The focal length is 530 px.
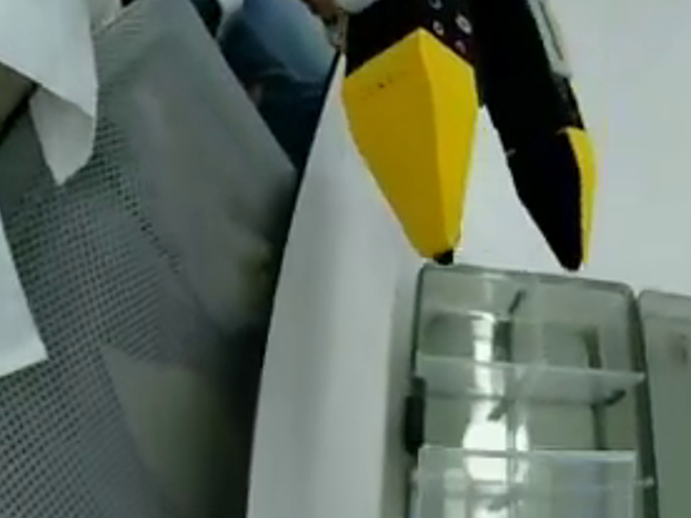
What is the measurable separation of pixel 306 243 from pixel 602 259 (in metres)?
0.19

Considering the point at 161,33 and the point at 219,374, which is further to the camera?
the point at 219,374

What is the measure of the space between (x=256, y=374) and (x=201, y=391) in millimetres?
42

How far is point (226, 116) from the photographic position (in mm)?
295

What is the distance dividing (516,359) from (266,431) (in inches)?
5.67

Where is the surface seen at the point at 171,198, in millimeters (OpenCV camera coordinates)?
(-96, -32, 276)

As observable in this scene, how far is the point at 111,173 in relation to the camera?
9.44 inches

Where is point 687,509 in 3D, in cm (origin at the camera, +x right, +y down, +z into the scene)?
(16.6, 13.0, 20.5)

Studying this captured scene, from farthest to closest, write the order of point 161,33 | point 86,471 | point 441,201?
point 161,33 → point 86,471 → point 441,201

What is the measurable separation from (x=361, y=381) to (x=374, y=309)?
4.4 centimetres

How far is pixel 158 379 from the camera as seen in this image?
0.26m

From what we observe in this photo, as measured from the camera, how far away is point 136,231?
0.26m

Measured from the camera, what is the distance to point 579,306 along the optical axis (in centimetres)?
26.7

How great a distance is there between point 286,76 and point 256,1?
0.523ft

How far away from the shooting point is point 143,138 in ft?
0.83

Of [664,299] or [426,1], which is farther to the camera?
[664,299]

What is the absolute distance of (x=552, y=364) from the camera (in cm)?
27.8

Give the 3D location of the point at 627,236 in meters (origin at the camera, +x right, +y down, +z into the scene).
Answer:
(0.188, -0.018, 0.321)

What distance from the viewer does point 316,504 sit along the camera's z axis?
24.9 centimetres

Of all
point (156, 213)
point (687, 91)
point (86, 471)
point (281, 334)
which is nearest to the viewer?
point (86, 471)

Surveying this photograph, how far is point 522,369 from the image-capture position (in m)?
0.23

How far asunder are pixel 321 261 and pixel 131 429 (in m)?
0.15

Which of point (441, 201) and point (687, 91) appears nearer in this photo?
point (441, 201)
